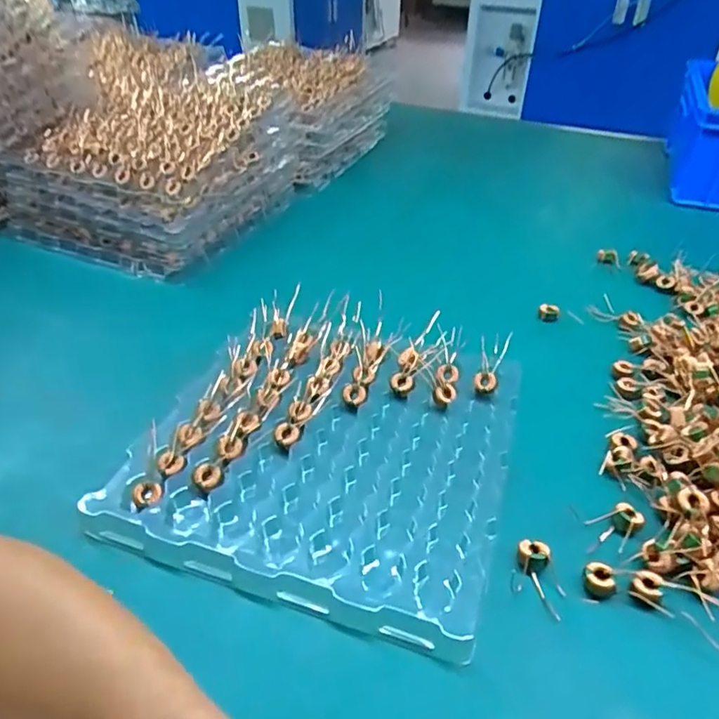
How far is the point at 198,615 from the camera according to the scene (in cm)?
38.4

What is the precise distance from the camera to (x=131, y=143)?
28.04 inches

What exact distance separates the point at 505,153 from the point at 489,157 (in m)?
0.040

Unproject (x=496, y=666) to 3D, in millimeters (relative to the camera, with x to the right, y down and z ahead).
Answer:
(82, 185, 338)

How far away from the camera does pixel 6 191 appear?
0.734 meters

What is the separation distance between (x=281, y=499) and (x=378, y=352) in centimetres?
18.8

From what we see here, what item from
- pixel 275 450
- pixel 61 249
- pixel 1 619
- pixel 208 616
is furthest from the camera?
pixel 61 249

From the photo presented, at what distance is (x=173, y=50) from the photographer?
100.4cm

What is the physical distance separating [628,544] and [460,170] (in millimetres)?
996

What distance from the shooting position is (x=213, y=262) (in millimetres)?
747

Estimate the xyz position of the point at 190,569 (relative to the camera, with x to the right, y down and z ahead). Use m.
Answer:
(-0.116, 0.144, 0.386)

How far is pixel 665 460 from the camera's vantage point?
45.5 centimetres

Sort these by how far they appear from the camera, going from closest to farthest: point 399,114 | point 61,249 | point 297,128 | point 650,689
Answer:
point 650,689 → point 61,249 → point 297,128 → point 399,114

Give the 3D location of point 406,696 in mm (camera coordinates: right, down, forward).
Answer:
(28, 204, 339)

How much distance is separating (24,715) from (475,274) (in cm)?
131.4

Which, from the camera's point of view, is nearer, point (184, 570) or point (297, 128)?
point (184, 570)

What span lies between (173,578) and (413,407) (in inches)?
9.42

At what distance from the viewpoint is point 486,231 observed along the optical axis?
138.4 centimetres

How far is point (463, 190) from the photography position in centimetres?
128.7

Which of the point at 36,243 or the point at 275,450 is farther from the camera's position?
the point at 36,243

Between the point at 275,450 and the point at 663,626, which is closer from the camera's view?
the point at 663,626

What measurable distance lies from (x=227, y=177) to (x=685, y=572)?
2.084ft

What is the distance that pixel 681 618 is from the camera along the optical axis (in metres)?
0.361
